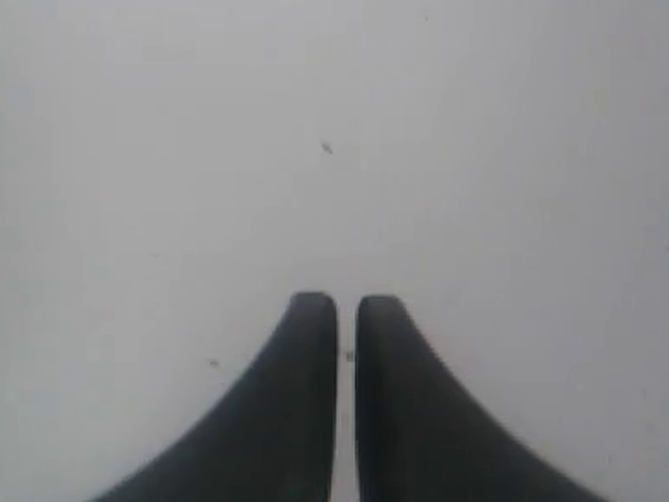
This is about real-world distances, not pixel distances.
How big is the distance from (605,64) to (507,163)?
0.080 meters

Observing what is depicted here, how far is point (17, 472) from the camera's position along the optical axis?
1.840 feet

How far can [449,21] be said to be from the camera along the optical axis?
47.7cm

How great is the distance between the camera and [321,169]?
1.637 ft

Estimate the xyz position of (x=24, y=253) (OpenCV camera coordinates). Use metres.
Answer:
(-0.188, 0.001, 0.522)

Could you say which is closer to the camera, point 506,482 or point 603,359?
point 506,482

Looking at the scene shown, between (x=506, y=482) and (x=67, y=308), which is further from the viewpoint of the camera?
(x=67, y=308)

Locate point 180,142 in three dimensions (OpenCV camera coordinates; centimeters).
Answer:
(-9.2, -6.5, 50.1)

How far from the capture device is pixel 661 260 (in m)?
0.493

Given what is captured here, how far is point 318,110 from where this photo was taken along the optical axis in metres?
0.492

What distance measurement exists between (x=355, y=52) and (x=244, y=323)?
0.585 feet

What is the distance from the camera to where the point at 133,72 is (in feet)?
1.621

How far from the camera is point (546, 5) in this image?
1.551ft

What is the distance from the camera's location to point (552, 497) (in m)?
0.075

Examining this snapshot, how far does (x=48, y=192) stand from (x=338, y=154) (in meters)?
0.177

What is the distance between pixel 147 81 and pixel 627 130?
284mm

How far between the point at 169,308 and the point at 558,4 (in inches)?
11.63

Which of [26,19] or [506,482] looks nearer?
[506,482]

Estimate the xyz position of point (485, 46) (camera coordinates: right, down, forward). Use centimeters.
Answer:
(8.8, -11.9, 47.9)

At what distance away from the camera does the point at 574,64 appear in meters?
0.479

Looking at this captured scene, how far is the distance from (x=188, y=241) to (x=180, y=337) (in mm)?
61
